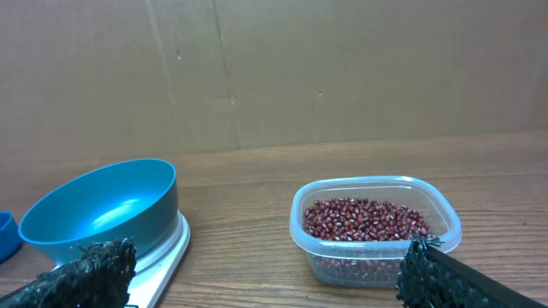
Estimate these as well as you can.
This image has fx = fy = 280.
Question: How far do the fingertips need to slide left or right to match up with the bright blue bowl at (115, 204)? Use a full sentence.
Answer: The horizontal offset in the image from the tool tip to the bright blue bowl at (115, 204) is 228 mm left.

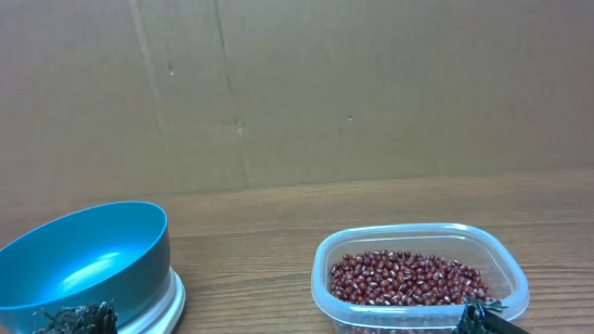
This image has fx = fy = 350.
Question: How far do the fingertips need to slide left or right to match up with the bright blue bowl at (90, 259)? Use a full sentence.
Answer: The horizontal offset in the image from the tool tip to the bright blue bowl at (90, 259) is 227 mm left.

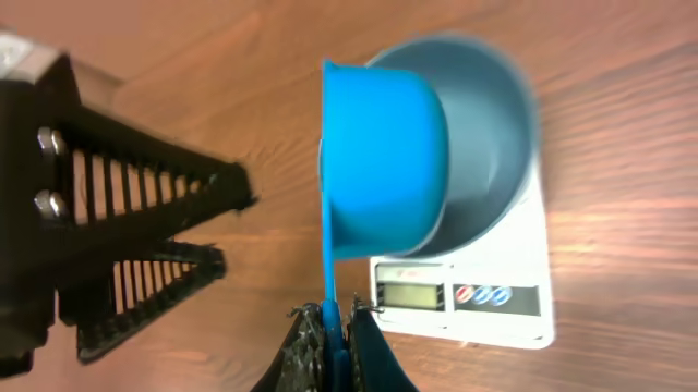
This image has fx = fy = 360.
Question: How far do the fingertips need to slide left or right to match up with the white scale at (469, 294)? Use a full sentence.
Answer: The horizontal offset in the image from the tool tip to the white scale at (469, 294) is 102 mm right.

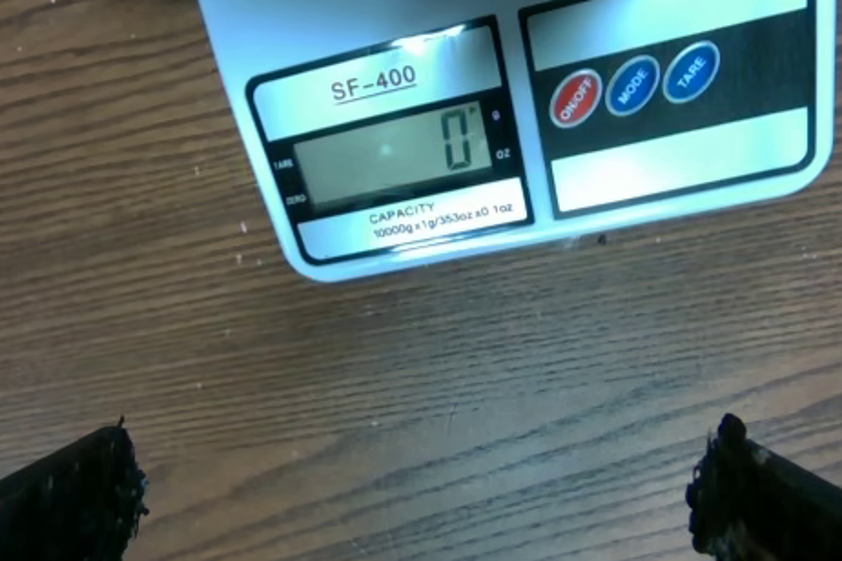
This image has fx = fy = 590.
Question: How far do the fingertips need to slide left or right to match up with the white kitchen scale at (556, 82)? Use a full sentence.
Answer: The horizontal offset in the image from the tool tip to the white kitchen scale at (556, 82) is 33 mm right.

